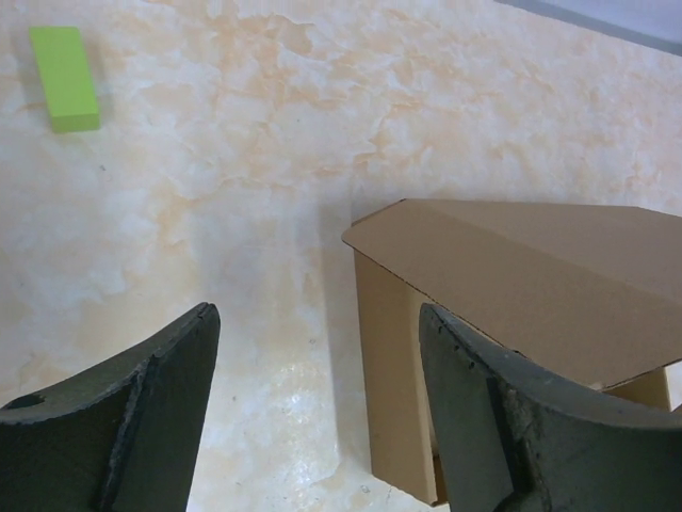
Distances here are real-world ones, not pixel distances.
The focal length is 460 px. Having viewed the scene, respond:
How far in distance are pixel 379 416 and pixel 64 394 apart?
0.264 metres

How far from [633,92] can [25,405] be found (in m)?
0.663

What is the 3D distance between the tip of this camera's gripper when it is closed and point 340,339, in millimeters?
180

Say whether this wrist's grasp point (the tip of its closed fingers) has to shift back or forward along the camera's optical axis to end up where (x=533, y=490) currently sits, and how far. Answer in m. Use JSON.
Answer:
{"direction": "back", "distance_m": 0.076}

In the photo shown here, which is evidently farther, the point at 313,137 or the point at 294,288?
the point at 313,137

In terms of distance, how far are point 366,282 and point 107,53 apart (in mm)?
221

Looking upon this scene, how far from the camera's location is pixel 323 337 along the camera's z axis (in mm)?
319

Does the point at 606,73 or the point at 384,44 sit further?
the point at 606,73

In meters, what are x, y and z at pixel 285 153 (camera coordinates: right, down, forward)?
(-0.040, -0.072, 0.323)

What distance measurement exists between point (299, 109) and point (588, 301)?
22.7 centimetres

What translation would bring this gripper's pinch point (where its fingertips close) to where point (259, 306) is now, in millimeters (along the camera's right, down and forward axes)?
(-46, 14, 150)

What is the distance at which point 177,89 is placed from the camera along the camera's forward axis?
292 millimetres

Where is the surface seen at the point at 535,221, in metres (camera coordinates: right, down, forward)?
(0.130, -0.023, 0.315)

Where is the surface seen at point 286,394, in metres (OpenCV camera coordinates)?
(-0.036, 0.090, 0.300)

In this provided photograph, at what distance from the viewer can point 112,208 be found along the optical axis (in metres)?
0.263

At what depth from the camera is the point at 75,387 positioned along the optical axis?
8.0 centimetres

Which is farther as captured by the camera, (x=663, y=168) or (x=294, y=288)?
(x=663, y=168)

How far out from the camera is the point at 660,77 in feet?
1.942

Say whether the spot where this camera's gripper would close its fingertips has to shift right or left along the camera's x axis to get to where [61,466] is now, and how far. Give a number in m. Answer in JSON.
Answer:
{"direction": "left", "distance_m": 0.029}

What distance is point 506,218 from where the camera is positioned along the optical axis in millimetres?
315

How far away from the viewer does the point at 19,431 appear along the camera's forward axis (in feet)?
0.161

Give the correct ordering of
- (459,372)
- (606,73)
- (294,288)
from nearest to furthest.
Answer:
(459,372) < (294,288) < (606,73)

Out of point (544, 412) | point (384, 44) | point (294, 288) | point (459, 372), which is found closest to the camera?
point (544, 412)

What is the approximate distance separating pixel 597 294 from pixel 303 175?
0.653 ft

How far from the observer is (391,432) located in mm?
303

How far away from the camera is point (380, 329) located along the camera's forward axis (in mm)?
312

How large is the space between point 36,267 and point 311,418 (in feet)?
0.623
